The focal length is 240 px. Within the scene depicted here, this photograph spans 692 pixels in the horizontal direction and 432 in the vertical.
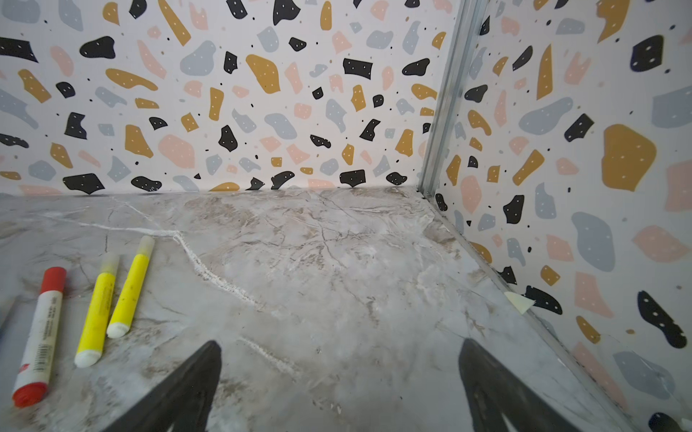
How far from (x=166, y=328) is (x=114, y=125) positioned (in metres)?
0.368

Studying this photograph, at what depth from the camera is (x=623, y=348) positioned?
0.778 feet

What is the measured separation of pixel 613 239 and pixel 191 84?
0.584 metres

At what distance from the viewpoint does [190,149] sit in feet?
1.457

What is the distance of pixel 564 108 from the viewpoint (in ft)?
0.917

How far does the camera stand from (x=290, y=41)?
1.283 feet

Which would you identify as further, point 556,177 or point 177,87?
point 177,87

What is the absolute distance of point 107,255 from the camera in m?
0.289

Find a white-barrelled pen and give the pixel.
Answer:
[39,337]

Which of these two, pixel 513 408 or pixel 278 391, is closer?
pixel 513 408

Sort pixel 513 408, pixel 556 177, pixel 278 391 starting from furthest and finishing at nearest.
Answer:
pixel 556 177
pixel 278 391
pixel 513 408

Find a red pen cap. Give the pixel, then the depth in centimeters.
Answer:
[54,280], 24.7 centimeters

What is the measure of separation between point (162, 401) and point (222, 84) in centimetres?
44.6

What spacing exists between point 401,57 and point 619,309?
429mm

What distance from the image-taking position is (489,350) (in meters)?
0.231

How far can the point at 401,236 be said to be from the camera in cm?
36.8

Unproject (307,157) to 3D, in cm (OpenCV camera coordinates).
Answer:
(-6.6, -10.6, 48.4)

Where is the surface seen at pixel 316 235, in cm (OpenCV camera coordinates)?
(-3.6, 3.0, 35.8)

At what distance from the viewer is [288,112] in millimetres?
441
